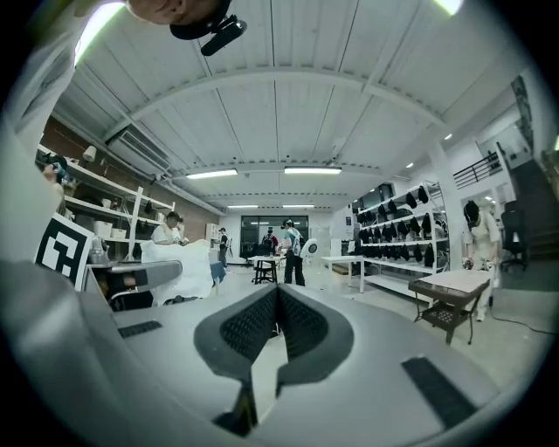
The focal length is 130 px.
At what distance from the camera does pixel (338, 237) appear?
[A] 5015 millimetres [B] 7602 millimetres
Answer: [A]
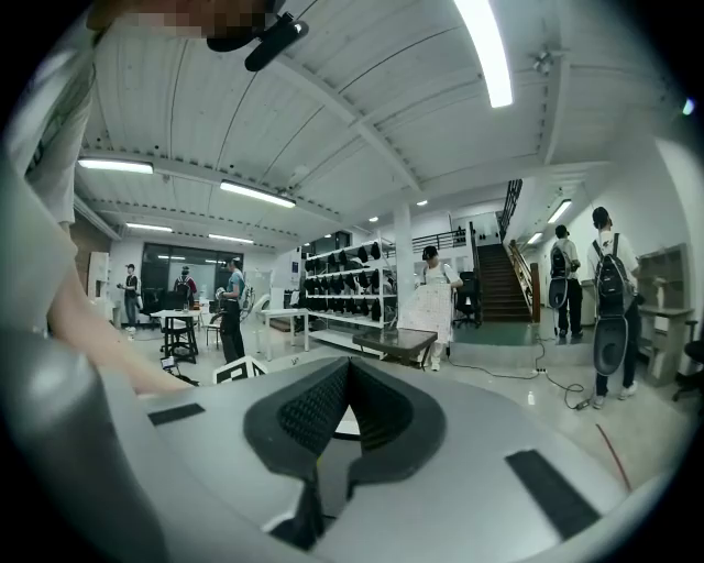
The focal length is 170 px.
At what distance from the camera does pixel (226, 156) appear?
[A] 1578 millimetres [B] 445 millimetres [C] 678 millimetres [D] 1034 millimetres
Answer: [A]
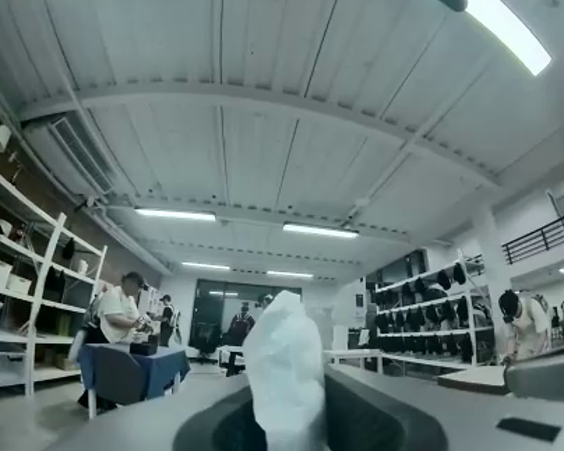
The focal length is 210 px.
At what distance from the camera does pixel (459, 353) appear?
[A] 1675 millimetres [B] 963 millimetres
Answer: [A]
